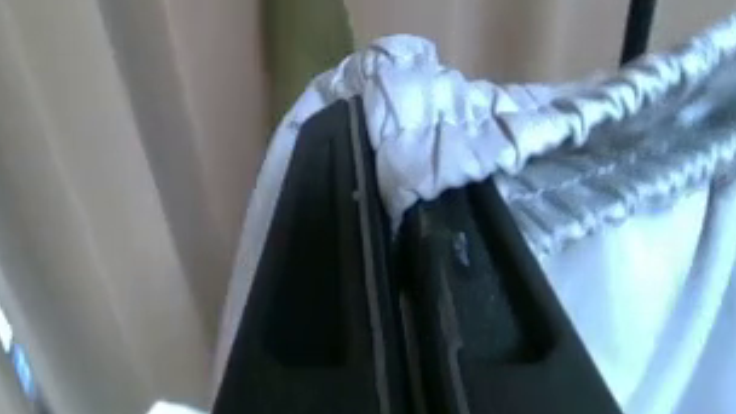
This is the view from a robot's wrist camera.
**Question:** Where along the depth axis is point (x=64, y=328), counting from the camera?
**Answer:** Roughly 83.5 cm from the viewpoint.

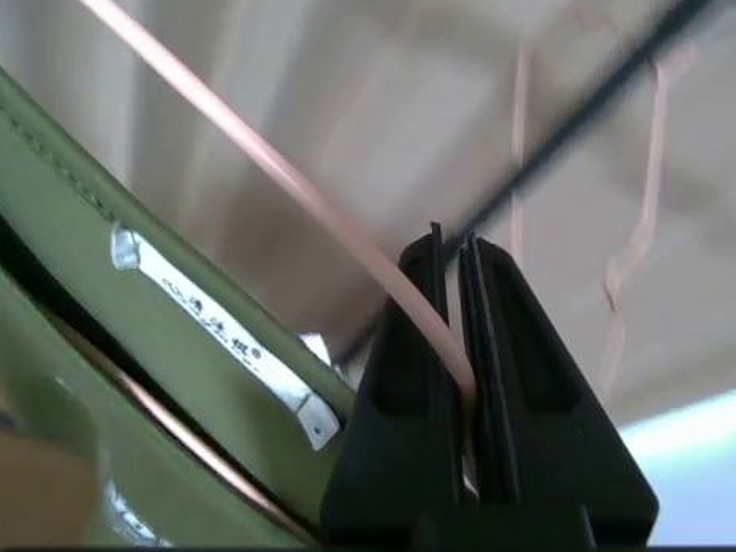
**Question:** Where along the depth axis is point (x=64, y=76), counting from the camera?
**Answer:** Roughly 72.9 cm from the viewpoint.

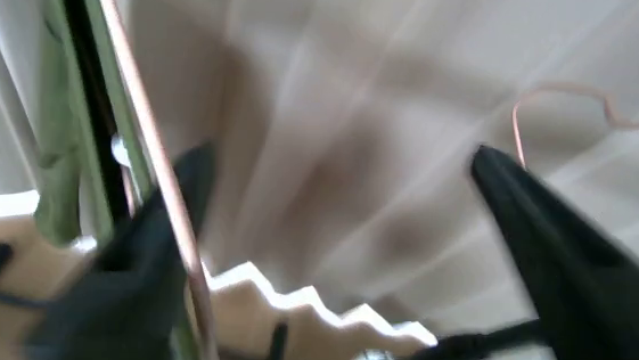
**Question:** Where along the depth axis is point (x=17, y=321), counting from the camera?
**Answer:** Roughly 79.1 cm from the viewpoint.

